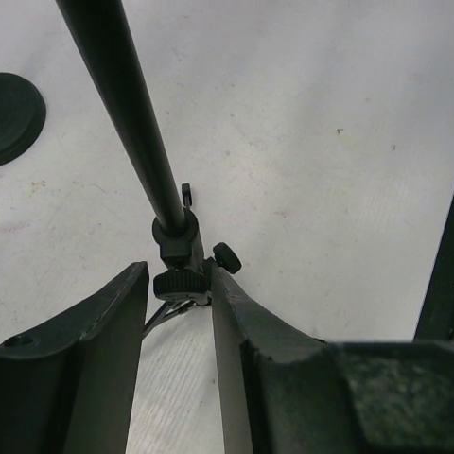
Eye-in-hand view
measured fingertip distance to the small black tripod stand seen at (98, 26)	10.2 cm.
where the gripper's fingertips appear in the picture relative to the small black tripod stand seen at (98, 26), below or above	Below.
